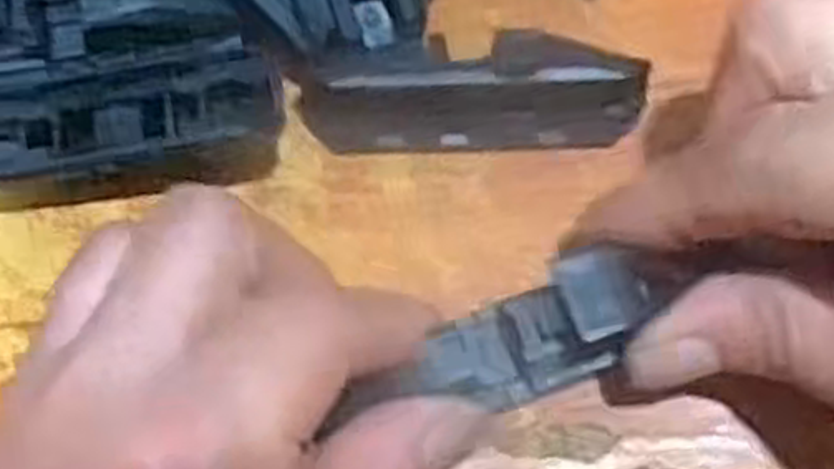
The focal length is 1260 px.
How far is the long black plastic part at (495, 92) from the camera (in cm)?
27.4
